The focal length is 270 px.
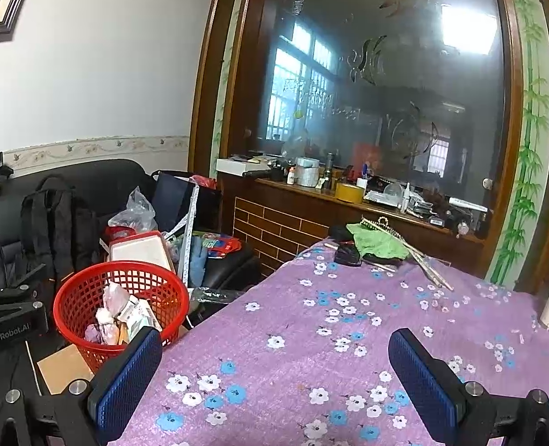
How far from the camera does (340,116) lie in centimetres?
110.8

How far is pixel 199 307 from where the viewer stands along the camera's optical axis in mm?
862

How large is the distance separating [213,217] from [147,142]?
2.085ft

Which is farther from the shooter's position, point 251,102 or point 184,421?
point 251,102

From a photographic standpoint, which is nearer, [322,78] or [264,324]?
[264,324]

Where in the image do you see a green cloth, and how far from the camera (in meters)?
[378, 246], 0.642 meters

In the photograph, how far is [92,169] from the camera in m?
1.08

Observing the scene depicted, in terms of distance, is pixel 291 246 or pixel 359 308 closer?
pixel 359 308

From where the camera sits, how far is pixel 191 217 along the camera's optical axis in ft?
3.54

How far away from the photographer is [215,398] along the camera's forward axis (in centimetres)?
24.4

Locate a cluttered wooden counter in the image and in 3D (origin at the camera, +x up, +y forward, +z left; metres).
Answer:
(369, 206), at (0.063, 0.923, -0.336)

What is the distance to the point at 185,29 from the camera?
1338 millimetres

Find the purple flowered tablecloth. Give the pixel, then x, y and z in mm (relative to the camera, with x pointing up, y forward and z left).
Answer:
[325,388], at (-195, 277, -61)

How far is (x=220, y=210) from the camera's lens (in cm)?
139.7

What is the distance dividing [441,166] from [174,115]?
4.881 ft

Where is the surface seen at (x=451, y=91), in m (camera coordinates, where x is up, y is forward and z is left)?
(0.540, 0.811, -0.687)

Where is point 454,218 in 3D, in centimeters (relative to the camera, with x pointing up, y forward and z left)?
(3.1, 78.3, -61.4)

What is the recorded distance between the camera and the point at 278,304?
1.423 feet

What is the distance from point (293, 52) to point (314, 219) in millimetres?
872

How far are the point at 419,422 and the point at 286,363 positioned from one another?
18.9 cm
